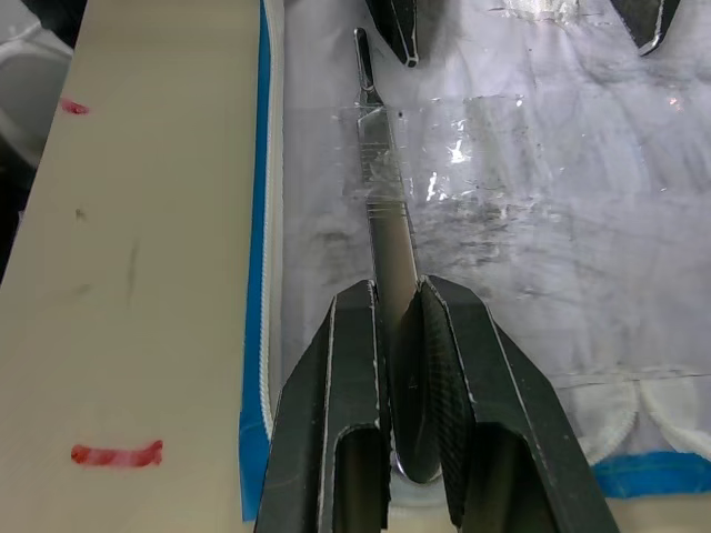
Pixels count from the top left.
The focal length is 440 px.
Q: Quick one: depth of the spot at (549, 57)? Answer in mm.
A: 133mm
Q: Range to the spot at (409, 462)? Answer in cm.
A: 8.0cm
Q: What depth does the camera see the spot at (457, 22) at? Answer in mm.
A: 137mm
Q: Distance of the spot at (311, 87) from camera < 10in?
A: Yes
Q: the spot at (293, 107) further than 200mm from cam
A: No
